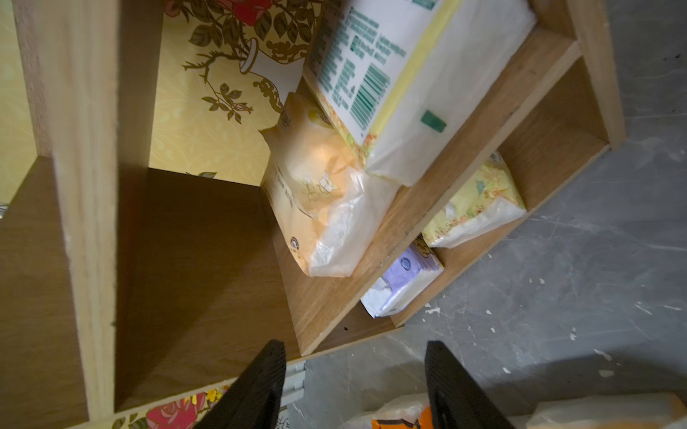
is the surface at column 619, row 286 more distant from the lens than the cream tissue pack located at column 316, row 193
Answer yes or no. yes
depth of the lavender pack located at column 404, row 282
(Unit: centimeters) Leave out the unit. 28.1
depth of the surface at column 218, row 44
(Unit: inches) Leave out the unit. 16.4
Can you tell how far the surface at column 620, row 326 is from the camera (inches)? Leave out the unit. 7.9
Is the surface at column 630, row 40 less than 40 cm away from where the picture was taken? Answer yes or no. yes
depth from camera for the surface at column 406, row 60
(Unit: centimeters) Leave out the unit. 10.7
